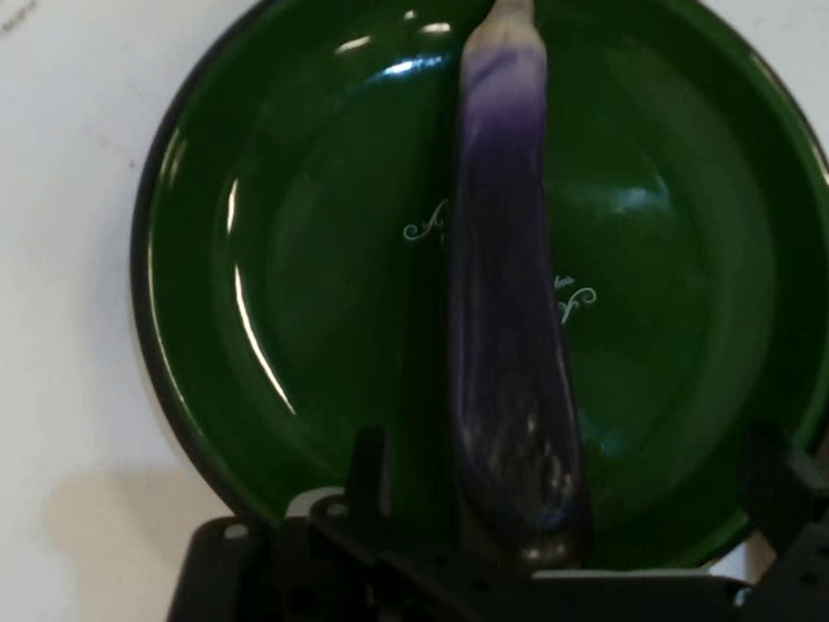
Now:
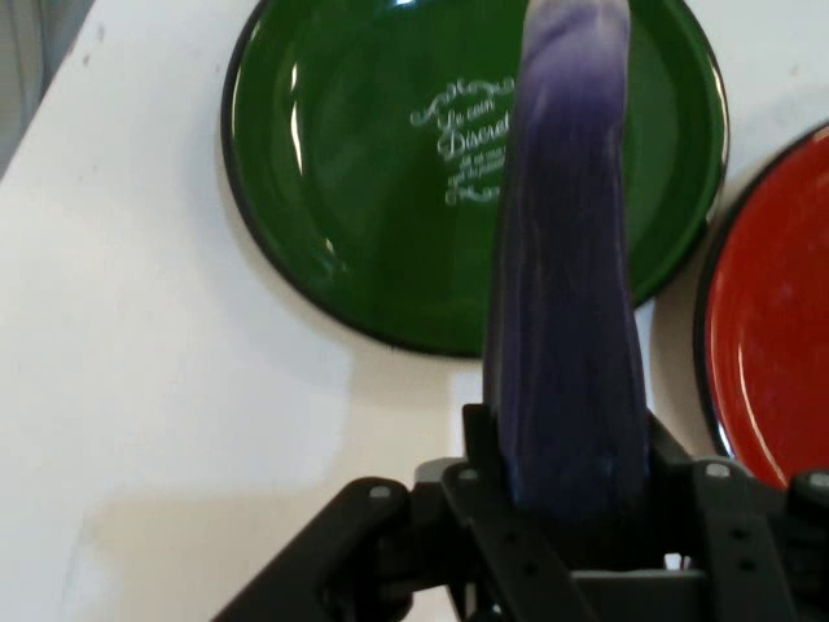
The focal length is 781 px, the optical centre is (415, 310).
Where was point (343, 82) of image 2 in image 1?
[310, 181]
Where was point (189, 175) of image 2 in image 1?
[93, 315]
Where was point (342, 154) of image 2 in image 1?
[310, 283]
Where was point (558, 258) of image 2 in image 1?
moved
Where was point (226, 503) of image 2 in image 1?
out of view
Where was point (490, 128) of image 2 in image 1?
hidden
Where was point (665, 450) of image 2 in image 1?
on the gripper
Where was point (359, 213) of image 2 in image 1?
[334, 367]
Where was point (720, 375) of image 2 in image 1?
out of view
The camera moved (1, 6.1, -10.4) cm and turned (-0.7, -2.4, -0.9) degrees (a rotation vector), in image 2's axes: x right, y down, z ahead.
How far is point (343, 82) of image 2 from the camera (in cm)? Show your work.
Same point in image 1: (310, 181)
Lens distortion: small
With the camera's turn undone = (310, 181) rotated by (0.7, 2.4, 0.9) degrees = (345, 170)
Disparity in y = 170 − 82 = 88 px
Pixels from centre = 170 − 310 = -140 px
Depth = (focal length × move down − pixels from centre × move ahead) ÷ disparity = (781 × 6.1 − (-140) × (-10.4)) ÷ 88 = (4764.1 − 1456) ÷ 88 = 3308.1 ÷ 88 = 37.6 cm
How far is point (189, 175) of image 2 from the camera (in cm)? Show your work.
Same point in image 1: (93, 315)
Lens distortion: small
With the camera's turn undone = (93, 315) rotated by (0.7, 2.4, 0.9) degrees = (131, 301)
Disparity in y = 301 − 175 = 126 px
Pixels from centre = 301 − 310 = -9 px
Depth = (focal length × move down − pixels from centre × move ahead) ÷ disparity = (781 × 6.1 − (-9) × (-10.4)) ÷ 126 = (4764.1 − 93.6) ÷ 126 = 4670.5 ÷ 126 = 37.1 cm
